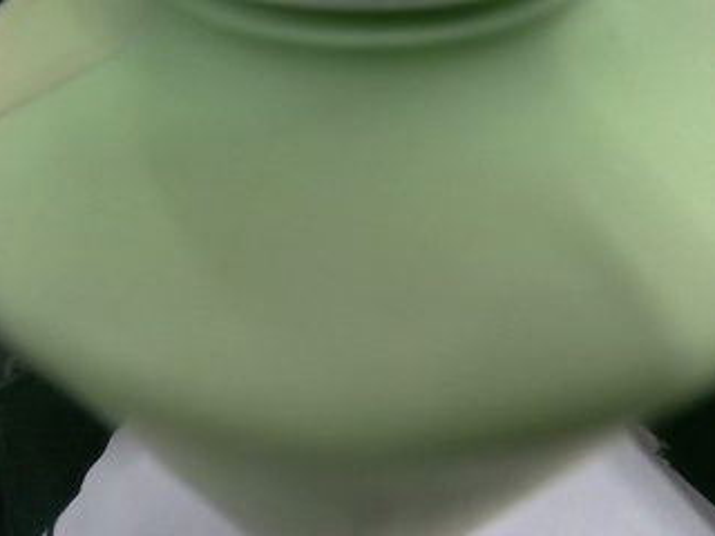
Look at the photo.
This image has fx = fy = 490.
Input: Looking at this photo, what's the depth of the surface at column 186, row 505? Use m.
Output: 0.186
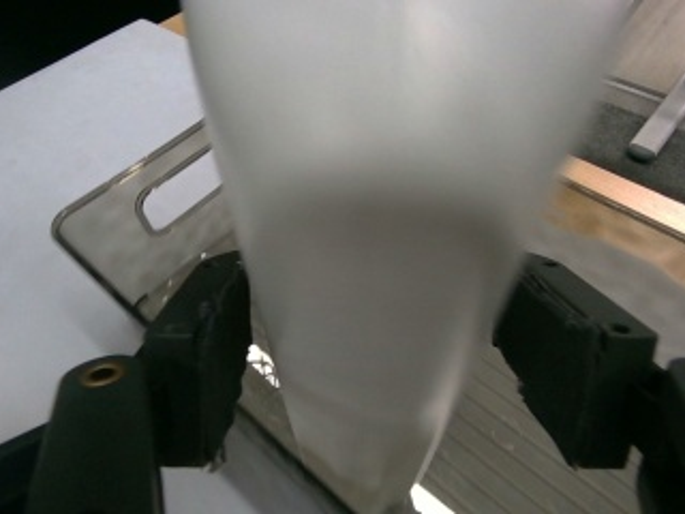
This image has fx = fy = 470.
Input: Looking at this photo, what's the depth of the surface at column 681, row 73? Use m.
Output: 1.401
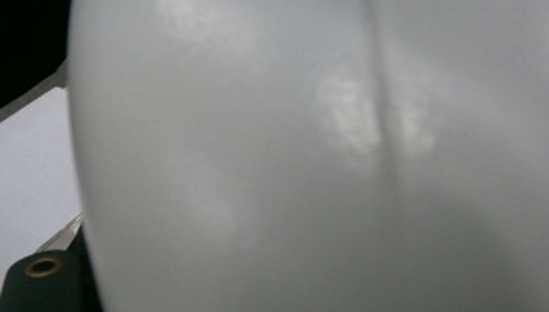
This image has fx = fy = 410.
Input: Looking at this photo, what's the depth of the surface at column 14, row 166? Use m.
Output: 0.410
